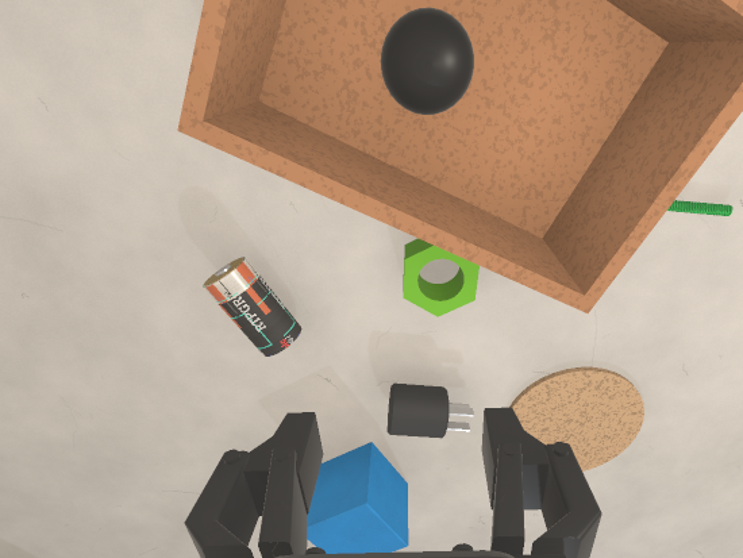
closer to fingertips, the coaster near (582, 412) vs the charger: charger
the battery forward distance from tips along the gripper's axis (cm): 8.7
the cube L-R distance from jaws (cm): 3.2 left
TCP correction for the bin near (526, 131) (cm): 5.8 right, 8.2 up
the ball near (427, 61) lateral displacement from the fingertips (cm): 1.0 right
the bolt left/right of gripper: right
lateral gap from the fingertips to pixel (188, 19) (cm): 9.0 left
